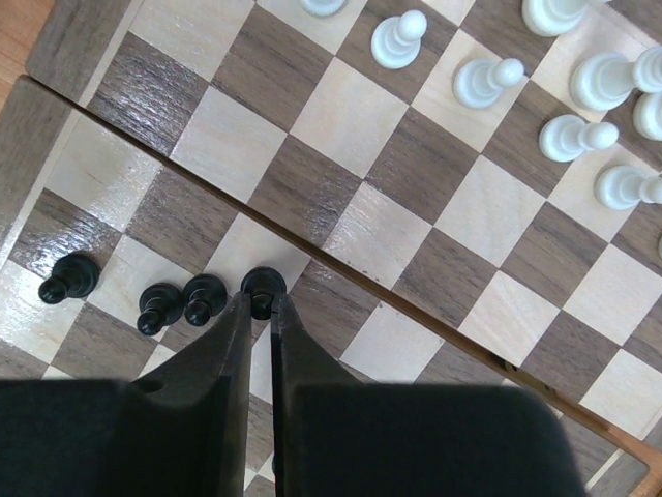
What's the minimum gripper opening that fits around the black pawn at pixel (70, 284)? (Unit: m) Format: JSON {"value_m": 0.014}
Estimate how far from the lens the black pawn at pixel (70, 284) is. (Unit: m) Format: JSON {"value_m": 0.146}
